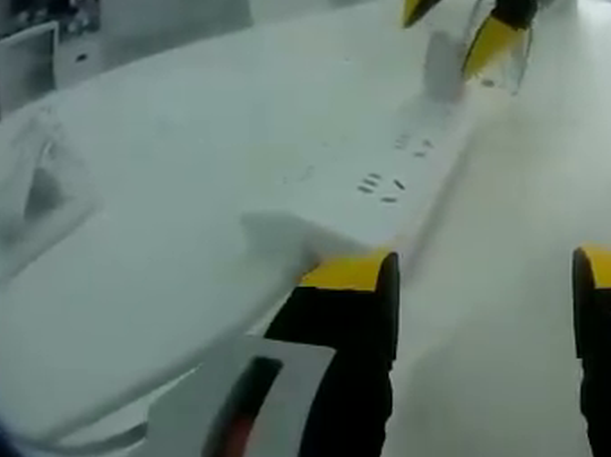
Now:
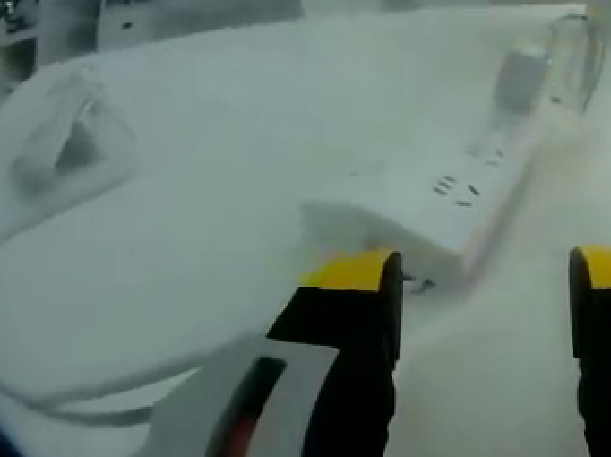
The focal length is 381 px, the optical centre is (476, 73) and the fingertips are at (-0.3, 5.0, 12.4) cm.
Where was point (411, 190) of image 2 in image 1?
[339, 192]
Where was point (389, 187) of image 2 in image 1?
[319, 190]
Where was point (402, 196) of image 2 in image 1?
[330, 198]
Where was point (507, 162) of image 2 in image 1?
[438, 152]
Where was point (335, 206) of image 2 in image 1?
[273, 216]
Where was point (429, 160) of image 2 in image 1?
[358, 157]
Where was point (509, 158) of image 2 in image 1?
[441, 148]
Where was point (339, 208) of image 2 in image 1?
[277, 217]
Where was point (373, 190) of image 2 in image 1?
[305, 195]
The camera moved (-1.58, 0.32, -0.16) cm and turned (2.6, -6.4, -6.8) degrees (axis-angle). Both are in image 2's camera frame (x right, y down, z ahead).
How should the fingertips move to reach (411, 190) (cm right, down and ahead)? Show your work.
Same point in image 1: (339, 192)
Lens distortion: too large to triangulate
Estimated depth ≈ 19.2 cm
Right of the camera ≈ -3.5 cm
Down from the camera ≈ 6.2 cm
Offset = (right, down, depth) − fingertips = (-3.5, 6.2, 19.2) − (-0.3, 5.0, 12.4) = (-3.2, 1.2, 6.8) cm
Would the fingertips close on that exact spot? no
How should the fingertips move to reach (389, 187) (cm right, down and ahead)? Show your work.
Same point in image 1: (319, 190)
Lens distortion: too large to triangulate
Estimated depth ≈ 19.2 cm
Right of the camera ≈ -4.6 cm
Down from the camera ≈ 6.0 cm
Offset = (right, down, depth) − fingertips = (-4.6, 6.0, 19.2) − (-0.3, 5.0, 12.4) = (-4.3, 1.0, 6.8) cm
Would the fingertips close on that exact spot? no
